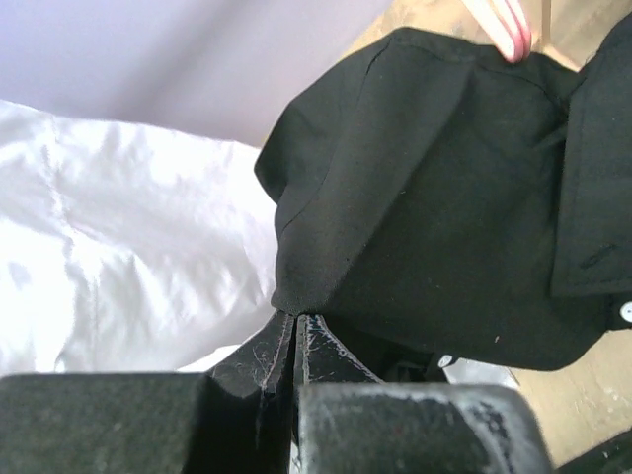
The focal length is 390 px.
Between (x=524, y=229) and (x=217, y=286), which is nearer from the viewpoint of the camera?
(x=524, y=229)

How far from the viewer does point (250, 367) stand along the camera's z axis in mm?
80

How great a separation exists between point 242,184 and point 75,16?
29.6cm

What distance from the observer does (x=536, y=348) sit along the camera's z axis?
0.195 metres

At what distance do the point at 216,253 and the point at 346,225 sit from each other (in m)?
0.364

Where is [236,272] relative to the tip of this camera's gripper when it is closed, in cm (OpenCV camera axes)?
(-10.1, 1.6, 34.8)

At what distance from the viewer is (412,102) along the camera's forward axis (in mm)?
185

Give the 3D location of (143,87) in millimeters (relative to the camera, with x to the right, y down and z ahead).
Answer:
(-276, -238, 593)

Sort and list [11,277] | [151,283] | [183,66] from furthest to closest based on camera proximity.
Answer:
[183,66], [151,283], [11,277]

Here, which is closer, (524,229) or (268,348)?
(268,348)

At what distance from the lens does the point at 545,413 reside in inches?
18.17

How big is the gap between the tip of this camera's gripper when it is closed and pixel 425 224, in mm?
67

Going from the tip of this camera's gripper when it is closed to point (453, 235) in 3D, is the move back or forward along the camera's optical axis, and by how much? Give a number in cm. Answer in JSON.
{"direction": "forward", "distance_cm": 2.8}

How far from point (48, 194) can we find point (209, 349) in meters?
0.235

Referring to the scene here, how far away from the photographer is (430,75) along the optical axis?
0.633 feet

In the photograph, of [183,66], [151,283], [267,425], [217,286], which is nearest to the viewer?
[267,425]

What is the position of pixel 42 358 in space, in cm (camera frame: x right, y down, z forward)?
(-22.7, 9.7, 31.0)

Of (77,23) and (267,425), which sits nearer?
(267,425)

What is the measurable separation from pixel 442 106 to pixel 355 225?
7.9 centimetres

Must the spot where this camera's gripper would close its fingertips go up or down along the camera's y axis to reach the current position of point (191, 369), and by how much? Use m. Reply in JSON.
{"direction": "down", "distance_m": 0.104}

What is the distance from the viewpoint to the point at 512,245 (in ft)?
0.619

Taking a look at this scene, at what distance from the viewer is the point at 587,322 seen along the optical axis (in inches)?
8.07

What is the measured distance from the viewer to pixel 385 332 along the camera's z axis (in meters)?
0.158

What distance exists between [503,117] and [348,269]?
0.398ft

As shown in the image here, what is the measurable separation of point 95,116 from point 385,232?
23.56 inches

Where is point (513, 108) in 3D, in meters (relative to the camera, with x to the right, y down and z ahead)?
(0.101, -0.069, 0.198)

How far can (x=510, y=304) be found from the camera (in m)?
0.187
